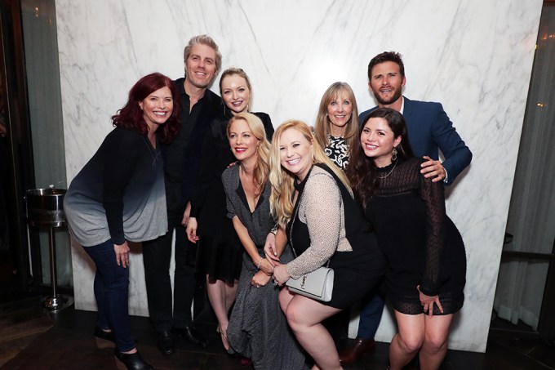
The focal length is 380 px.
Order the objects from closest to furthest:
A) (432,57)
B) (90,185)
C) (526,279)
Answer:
(90,185)
(432,57)
(526,279)

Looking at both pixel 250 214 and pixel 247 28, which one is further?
pixel 247 28

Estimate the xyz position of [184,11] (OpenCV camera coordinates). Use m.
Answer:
(-0.70, -1.31, 2.89)

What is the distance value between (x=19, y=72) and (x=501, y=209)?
13.8 feet

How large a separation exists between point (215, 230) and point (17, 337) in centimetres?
187

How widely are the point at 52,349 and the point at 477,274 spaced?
3.23 meters

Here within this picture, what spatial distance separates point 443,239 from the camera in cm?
203

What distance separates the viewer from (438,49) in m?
2.72

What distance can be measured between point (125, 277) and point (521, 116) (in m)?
2.92

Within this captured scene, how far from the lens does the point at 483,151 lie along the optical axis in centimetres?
278

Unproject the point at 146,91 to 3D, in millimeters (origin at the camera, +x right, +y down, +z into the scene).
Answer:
(-787, -559, 2295)

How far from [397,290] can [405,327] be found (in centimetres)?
21

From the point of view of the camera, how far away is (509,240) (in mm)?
3129

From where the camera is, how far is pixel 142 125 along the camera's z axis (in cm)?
229

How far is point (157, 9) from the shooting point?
9.55ft

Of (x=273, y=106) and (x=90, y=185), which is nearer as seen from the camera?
(x=90, y=185)

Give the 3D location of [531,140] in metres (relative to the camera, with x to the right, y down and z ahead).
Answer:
(2.02, -0.35, 3.03)

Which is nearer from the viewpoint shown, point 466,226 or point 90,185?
point 90,185

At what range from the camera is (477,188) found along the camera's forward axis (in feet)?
9.30

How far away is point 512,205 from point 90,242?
10.5ft

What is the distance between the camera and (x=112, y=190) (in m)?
2.21

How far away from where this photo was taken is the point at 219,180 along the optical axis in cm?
259

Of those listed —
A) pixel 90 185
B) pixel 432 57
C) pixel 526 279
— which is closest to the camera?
pixel 90 185
